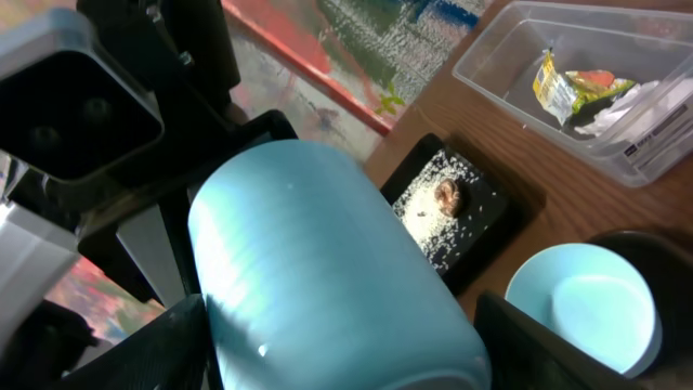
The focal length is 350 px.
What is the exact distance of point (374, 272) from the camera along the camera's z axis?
0.080 m

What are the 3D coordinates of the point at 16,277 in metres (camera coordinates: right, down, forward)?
(-0.226, 0.059, 0.241)

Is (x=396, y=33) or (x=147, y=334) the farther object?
(x=396, y=33)

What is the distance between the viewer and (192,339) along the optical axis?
0.252 feet

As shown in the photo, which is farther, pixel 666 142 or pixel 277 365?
pixel 666 142

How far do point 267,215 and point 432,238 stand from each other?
1.590 feet

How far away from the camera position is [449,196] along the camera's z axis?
0.533 meters

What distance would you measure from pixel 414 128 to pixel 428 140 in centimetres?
14.0

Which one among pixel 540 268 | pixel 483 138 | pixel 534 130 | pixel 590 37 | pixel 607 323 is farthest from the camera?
pixel 483 138

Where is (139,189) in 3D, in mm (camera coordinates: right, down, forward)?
(-88, -2, 150)

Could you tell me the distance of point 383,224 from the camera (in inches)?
3.71

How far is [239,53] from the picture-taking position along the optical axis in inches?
29.52

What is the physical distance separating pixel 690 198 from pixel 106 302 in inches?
49.61

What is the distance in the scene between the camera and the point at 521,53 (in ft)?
1.788

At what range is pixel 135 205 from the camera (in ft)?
0.454

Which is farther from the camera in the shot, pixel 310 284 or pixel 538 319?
pixel 538 319

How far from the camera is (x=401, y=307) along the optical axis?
7.5 centimetres

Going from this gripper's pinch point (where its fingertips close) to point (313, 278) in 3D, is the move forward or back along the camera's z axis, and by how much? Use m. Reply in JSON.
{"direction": "back", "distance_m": 0.018}

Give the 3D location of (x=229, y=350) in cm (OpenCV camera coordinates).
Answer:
(-2.5, 3.5, 7.7)

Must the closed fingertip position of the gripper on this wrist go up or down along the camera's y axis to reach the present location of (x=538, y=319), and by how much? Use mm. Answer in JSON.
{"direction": "down", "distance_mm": 90}

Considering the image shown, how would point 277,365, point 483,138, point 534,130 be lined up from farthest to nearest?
point 483,138
point 534,130
point 277,365

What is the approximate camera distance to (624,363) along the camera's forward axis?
0.926ft

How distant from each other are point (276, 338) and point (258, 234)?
0.026m

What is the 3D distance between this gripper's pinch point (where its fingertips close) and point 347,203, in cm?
3.2

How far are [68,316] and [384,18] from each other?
2.423 feet

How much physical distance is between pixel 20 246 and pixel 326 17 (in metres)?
0.678

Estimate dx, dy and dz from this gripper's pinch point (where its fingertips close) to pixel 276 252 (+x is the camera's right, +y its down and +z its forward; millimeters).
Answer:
(-15, -21, -13)
